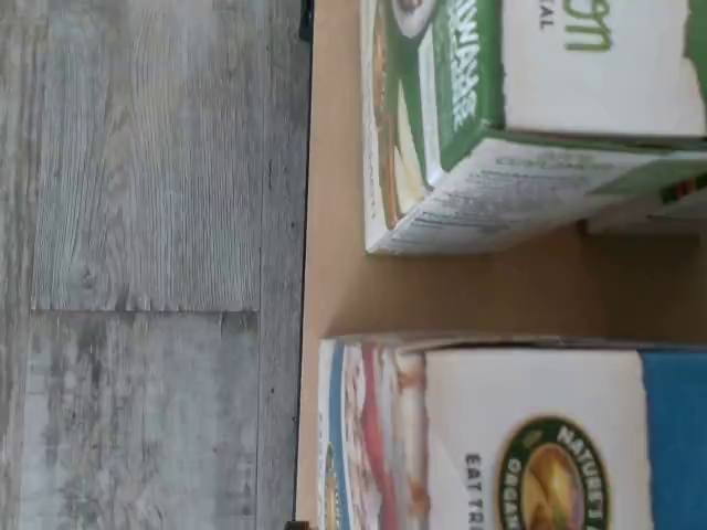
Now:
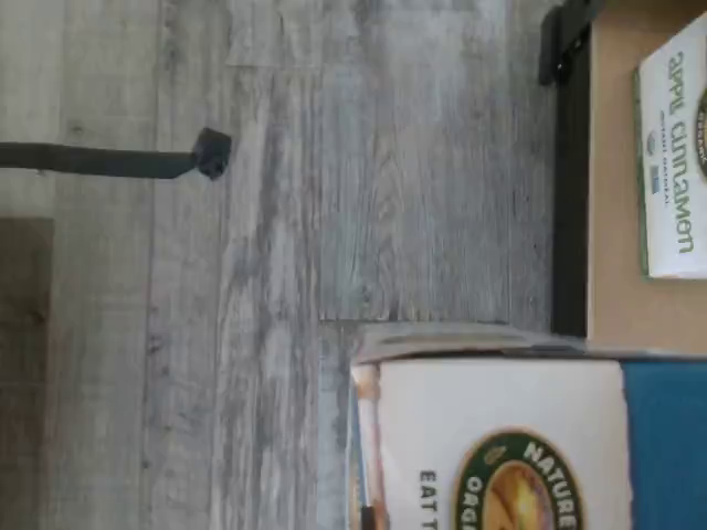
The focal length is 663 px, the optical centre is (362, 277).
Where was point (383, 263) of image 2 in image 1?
[112, 243]
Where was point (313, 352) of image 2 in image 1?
[21, 348]
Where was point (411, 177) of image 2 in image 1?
[149, 143]
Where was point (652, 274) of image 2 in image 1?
[367, 248]
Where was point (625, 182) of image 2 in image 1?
[348, 142]
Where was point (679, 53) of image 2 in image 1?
out of view
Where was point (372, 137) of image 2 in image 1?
[104, 96]
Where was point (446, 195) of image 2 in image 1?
[191, 165]
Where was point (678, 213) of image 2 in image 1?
[368, 170]
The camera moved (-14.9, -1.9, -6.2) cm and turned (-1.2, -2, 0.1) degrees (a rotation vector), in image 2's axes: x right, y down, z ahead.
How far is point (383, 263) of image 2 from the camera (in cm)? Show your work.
In image 1: (112, 243)
Lens distortion: small
With the camera's turn undone = (112, 243) rotated by (1.2, 2, -0.1) degrees = (138, 230)
Disparity in x = 138 - 383 = -245 px
Pixels from centre = 138 - 362 = -224 px
Depth = (focal length × move right - pixels from centre × move ahead) / disparity = (663 × (-14.9) - (-224) × (-6.2)) / (-245) = (-9878.7 - 1388.8) / (-245) = -11267.5 / (-245) = 46.0 cm
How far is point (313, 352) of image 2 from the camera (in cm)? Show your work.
In image 1: (21, 348)
Lens distortion: small
With the camera's turn undone = (21, 348) rotated by (1.2, 2, -0.1) degrees = (51, 333)
Disparity in x = 51 - 313 = -262 px
Pixels from centre = 51 - 362 = -311 px
Depth = (focal length × move right - pixels from centre × move ahead) / disparity = (663 × (-14.9) - (-311) × (-6.2)) / (-262) = (-9878.7 - 1928.2) / (-262) = -11806.9 / (-262) = 45.1 cm
